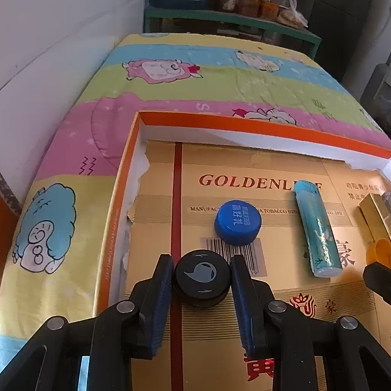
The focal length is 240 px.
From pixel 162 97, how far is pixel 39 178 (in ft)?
0.55

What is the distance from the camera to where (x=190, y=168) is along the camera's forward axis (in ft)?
0.64

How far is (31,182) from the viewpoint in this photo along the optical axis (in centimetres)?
19.5

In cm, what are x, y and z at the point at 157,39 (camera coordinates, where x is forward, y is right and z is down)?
(44.8, -8.8, -35.3)

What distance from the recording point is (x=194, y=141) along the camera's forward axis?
8.28 inches

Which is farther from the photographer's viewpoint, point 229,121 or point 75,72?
point 75,72

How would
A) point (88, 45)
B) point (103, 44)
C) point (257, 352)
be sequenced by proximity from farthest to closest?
point (103, 44) → point (88, 45) → point (257, 352)

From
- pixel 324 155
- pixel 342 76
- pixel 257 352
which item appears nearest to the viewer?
pixel 257 352

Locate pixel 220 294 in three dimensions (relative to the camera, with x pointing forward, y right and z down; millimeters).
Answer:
(112, 12, 50)

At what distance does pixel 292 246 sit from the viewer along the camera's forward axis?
15.4cm

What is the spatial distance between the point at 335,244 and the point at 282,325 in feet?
0.35

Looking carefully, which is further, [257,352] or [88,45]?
[88,45]

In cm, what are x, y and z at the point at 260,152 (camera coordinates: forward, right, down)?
(21.6, 6.1, -4.1)

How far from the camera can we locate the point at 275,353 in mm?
61

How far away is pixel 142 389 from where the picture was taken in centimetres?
9.2

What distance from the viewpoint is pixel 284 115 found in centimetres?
27.2

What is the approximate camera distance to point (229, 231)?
144 mm

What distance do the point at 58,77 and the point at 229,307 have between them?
29.4cm

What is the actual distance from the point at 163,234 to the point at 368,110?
173.8cm

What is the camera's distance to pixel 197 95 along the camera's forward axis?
27.9 centimetres

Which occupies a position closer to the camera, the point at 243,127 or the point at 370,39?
the point at 243,127

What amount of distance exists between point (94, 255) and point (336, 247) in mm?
165

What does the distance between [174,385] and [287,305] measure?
0.260ft
